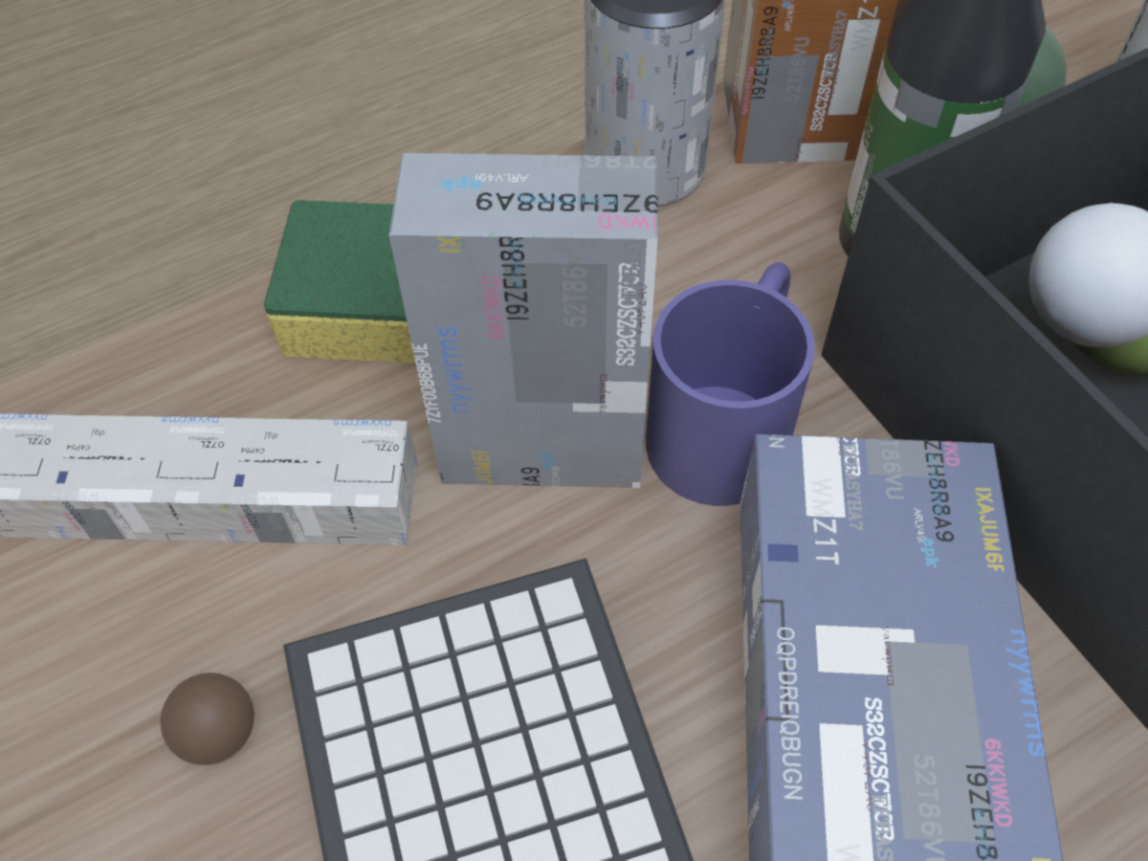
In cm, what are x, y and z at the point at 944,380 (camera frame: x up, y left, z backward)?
(2.1, -15.4, -48.5)

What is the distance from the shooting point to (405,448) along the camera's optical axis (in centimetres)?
50.3

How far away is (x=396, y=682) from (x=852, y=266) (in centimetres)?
26.1

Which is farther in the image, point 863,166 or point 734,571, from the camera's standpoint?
point 863,166

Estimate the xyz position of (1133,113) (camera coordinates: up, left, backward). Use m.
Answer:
(0.146, -0.258, -0.539)

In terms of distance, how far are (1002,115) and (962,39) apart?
0.036 metres

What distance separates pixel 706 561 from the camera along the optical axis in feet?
1.670

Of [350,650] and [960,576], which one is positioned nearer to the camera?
[960,576]

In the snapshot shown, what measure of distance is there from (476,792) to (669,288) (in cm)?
27.1

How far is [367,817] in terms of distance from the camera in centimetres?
43.4

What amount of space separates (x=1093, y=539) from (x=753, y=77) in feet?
0.933

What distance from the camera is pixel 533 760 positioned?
0.448m

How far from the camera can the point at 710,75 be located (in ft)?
1.847

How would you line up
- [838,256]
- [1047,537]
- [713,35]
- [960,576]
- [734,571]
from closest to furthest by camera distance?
1. [960,576]
2. [1047,537]
3. [734,571]
4. [713,35]
5. [838,256]

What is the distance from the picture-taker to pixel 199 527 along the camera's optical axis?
50.6 cm

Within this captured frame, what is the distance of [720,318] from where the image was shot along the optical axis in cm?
51.1

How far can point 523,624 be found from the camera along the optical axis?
1.561 ft
